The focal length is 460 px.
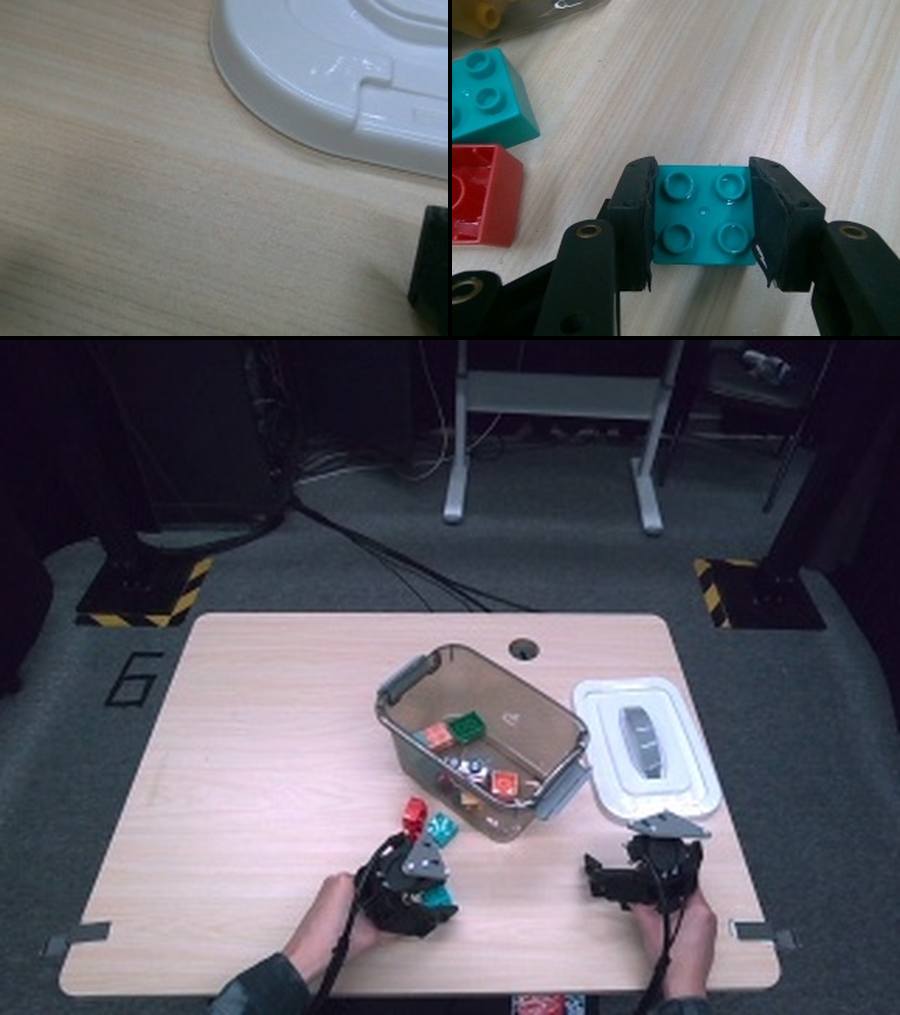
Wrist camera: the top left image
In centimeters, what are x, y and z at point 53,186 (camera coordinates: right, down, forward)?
(-4.1, 0.4, 10.4)

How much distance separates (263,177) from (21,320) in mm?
64

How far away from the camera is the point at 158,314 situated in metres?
0.09

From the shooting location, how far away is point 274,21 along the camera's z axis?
0.400ft

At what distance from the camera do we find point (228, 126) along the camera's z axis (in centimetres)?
11.9

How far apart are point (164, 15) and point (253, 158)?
0.05 metres

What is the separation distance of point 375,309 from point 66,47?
0.10 metres

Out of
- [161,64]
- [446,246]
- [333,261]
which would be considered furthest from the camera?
[161,64]

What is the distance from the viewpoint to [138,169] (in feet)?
0.36

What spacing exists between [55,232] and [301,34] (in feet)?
0.26

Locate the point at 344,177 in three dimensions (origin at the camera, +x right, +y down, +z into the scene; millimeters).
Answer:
(28, 2, 116)

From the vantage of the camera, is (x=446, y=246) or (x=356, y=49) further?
(x=356, y=49)

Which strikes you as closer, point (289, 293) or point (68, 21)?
point (289, 293)

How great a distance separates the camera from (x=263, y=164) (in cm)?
11.5

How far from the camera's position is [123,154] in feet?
0.36

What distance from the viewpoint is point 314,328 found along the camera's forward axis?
0.10 metres

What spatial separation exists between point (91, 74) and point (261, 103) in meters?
0.05

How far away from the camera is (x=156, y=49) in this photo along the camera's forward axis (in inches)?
5.12

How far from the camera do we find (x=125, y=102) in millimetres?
119

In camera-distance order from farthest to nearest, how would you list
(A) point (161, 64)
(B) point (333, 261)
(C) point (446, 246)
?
(A) point (161, 64)
(B) point (333, 261)
(C) point (446, 246)

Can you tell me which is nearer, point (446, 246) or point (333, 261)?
point (446, 246)

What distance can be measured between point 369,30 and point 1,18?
0.344 ft

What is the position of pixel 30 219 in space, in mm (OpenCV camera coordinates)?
(-44, 12, 99)
